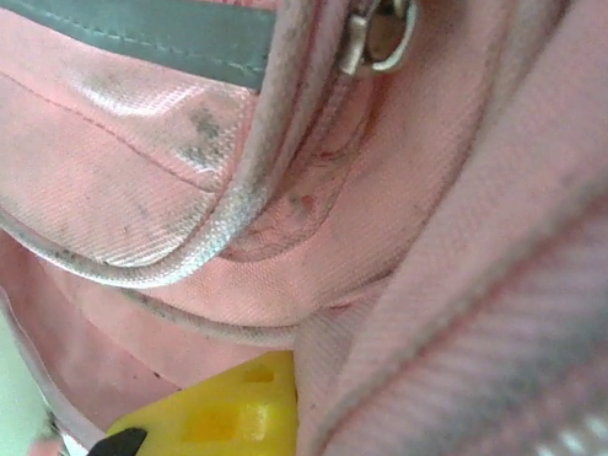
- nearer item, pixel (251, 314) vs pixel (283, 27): pixel (283, 27)
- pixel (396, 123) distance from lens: 3 in
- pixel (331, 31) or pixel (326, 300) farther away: pixel (326, 300)
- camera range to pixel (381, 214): 3 in
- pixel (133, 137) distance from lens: 4 in
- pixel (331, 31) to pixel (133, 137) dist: 2 in
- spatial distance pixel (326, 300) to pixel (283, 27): 2 in
